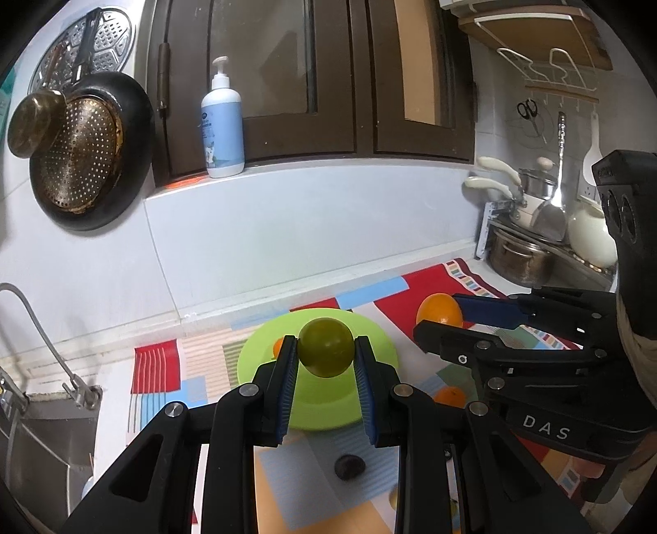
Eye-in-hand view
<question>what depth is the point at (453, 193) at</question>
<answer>Somewhere near 49.9 cm.</answer>
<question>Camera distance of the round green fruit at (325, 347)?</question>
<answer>The camera is 10.8 cm from the round green fruit at (325, 347).</answer>
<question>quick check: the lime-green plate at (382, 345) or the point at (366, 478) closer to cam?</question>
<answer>That's the point at (366, 478).</answer>
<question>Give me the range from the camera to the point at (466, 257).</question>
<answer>Its depth is about 59.4 cm.</answer>
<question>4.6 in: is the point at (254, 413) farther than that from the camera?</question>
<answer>nope</answer>
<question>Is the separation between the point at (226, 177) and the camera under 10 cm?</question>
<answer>nope</answer>
